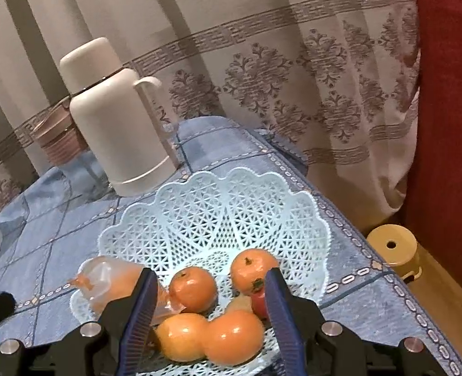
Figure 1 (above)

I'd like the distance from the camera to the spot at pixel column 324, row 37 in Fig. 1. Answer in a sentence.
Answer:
It's about 22.6 inches away.
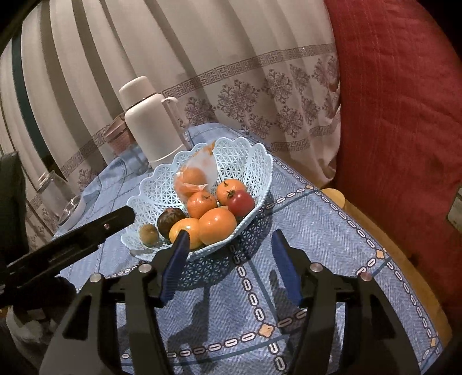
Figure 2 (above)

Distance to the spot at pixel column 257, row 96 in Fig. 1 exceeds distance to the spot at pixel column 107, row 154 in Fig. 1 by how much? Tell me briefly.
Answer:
7.4 inches, approximately.
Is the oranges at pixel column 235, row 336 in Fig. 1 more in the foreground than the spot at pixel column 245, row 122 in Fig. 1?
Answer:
yes
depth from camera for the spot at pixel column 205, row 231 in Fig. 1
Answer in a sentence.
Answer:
The spot at pixel column 205, row 231 in Fig. 1 sits about 11.4 inches away.
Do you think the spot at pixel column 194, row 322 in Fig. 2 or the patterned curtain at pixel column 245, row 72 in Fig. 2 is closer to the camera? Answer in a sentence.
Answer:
It looks like the spot at pixel column 194, row 322 in Fig. 2 is nearer.
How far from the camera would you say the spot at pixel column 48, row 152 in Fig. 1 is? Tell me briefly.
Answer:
15.5 inches.
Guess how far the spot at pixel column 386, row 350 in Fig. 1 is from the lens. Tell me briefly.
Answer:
Estimated at 2.8 inches.
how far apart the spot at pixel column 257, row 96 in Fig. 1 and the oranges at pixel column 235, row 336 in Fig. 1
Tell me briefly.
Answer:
Somewhere around 20.6 inches.
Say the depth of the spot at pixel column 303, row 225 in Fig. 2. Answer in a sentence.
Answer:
It's about 7.0 inches away.
